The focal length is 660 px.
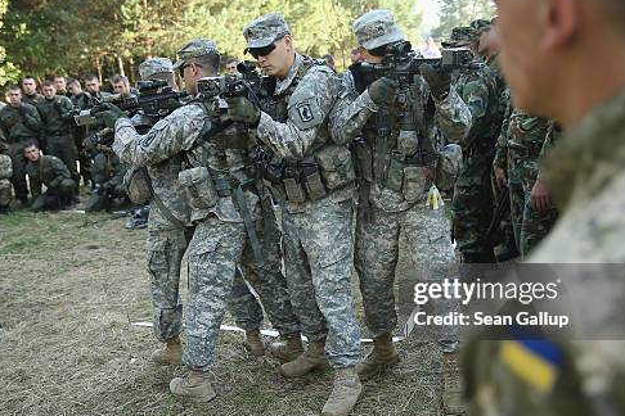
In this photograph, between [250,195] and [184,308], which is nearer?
[250,195]

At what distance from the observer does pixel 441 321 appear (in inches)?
147

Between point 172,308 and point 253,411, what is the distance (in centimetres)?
95

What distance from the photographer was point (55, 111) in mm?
10527

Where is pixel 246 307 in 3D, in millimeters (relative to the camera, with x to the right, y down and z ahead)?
(-438, 660, 4392)

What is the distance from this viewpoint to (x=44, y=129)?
1050cm

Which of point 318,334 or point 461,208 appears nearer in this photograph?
point 318,334

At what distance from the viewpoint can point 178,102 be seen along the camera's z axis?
164 inches

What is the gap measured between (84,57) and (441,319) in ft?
58.9

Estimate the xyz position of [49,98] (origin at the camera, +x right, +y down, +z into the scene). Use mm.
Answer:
(-4195, -1754, 10697)

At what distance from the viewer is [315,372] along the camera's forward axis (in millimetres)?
4112

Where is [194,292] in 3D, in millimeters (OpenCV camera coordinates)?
(-668, 479, 3780)

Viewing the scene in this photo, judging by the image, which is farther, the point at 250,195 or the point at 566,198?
the point at 250,195

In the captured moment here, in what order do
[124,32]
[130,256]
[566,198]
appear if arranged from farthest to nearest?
[124,32] → [130,256] → [566,198]

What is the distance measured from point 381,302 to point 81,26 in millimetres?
17508

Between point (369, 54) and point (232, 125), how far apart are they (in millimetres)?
854

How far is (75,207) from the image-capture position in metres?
9.77

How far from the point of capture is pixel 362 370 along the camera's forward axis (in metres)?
3.92

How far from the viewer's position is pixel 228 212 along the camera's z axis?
12.5 ft

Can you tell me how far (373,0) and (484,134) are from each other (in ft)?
173

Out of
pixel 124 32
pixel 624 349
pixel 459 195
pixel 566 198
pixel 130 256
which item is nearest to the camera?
pixel 624 349

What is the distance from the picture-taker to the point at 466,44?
16.5ft

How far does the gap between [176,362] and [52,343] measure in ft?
3.70
